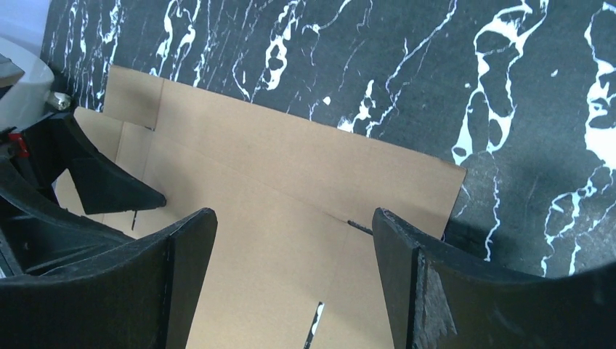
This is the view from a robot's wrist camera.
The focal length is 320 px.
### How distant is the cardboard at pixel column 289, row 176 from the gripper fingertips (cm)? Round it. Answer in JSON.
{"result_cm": 9}

